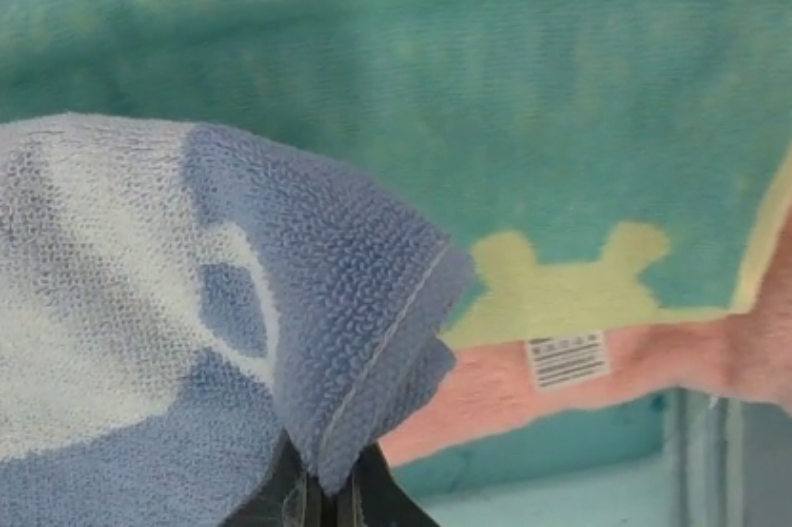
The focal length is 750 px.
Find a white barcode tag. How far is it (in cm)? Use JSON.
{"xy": [562, 360], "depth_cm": 27.5}
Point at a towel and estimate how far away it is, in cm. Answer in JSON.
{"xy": [587, 75], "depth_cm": 18.1}
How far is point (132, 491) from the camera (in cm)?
16.8
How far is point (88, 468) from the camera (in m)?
0.170
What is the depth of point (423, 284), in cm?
12.2
